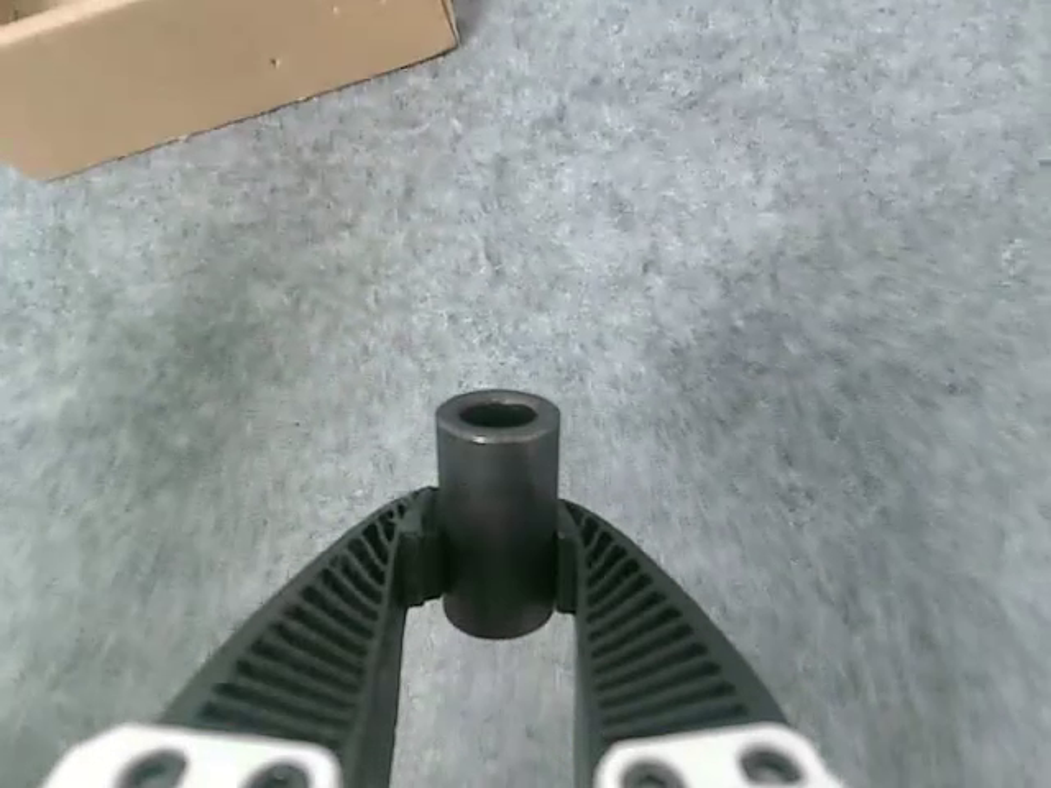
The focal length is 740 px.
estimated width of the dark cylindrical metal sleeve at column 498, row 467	2 cm
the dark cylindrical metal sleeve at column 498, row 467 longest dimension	4 cm
